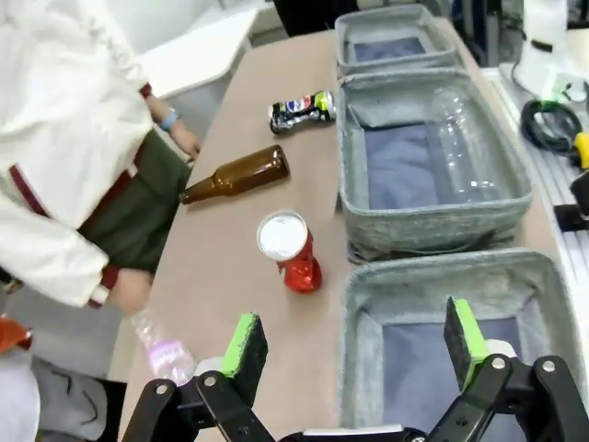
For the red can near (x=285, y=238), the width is 4.2 centimetres.
